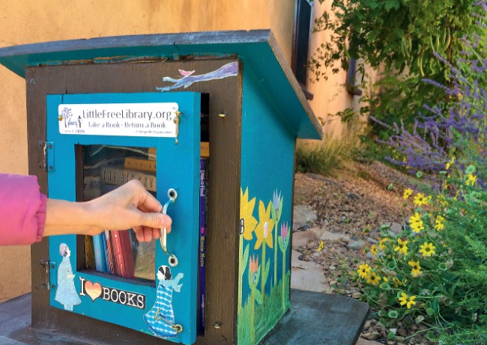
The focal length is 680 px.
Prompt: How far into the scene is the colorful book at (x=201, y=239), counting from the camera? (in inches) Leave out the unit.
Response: 46.1

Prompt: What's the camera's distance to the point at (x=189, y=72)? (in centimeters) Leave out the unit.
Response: 114.4

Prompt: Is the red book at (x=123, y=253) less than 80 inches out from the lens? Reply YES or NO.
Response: YES.

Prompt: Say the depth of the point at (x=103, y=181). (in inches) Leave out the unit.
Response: 50.0

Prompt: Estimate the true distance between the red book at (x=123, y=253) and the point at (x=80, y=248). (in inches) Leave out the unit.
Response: 3.1

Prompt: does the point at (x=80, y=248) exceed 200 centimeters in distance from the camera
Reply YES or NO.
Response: NO.

